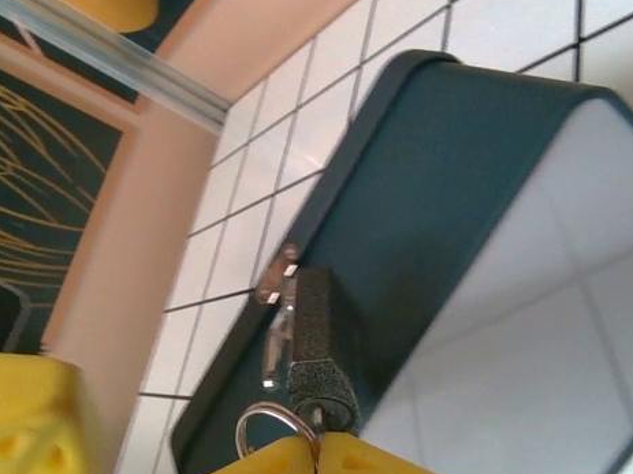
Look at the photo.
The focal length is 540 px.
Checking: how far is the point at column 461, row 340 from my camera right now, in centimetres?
12.7 centimetres, roughly.
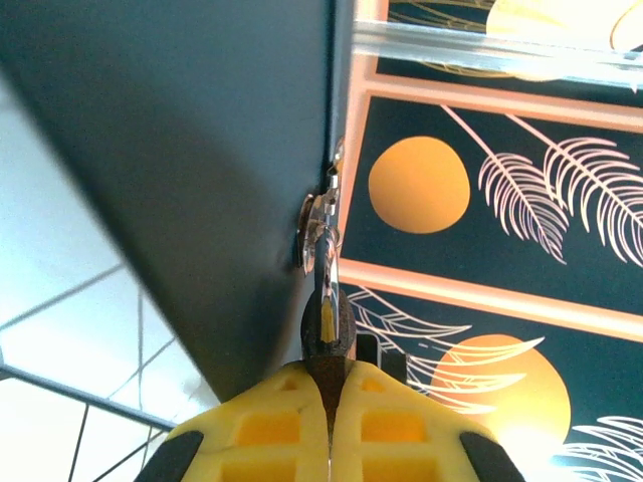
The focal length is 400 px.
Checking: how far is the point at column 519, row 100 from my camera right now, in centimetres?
69.9 centimetres, roughly.
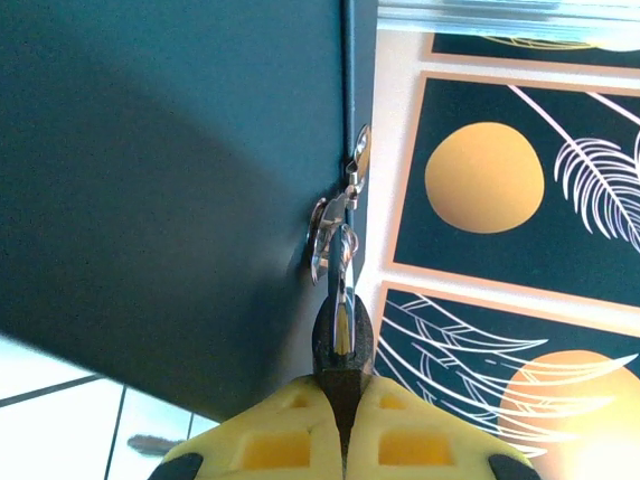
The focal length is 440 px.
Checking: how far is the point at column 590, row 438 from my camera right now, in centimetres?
60.7 centimetres, roughly.
